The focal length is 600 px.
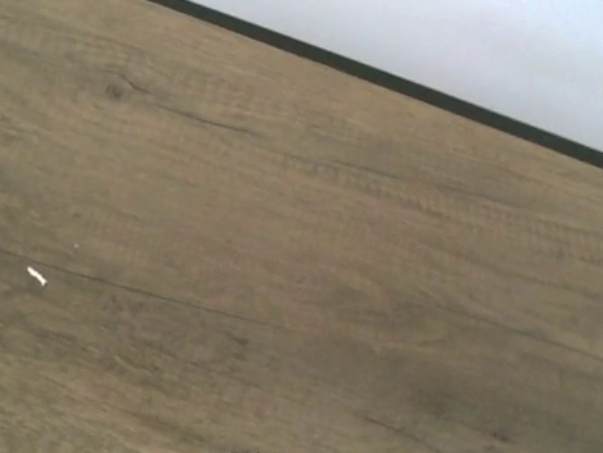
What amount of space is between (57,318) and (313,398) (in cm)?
15.3

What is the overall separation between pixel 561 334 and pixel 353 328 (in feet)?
0.498

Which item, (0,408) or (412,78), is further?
(412,78)

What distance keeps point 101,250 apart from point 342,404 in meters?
0.168

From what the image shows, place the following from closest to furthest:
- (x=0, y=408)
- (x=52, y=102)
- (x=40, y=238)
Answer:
(x=0, y=408)
(x=40, y=238)
(x=52, y=102)

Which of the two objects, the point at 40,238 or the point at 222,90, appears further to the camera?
the point at 222,90

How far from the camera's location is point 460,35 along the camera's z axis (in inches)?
18.73

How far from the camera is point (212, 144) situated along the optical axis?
0.408 m

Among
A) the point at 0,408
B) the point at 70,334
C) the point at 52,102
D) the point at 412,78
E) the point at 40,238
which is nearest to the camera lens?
the point at 0,408

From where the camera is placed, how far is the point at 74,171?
1.198ft

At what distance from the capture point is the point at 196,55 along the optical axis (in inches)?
17.39

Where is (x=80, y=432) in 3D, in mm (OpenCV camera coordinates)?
(-115, 107, 293)

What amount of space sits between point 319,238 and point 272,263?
0.039 meters

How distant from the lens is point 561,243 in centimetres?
46.0

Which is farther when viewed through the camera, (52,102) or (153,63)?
(153,63)

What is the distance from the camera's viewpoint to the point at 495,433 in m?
0.367

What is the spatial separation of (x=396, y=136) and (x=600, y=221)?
172 millimetres

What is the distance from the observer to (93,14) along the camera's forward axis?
431 millimetres

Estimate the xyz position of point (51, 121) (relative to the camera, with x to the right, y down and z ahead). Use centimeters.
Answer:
(-16.2, -6.8, 37.8)

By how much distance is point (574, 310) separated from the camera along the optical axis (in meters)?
0.433

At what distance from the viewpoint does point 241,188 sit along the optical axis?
39.8 centimetres

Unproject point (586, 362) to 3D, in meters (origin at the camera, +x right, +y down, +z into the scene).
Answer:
(0.191, 0.092, 0.414)

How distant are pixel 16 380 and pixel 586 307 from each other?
1.242 ft
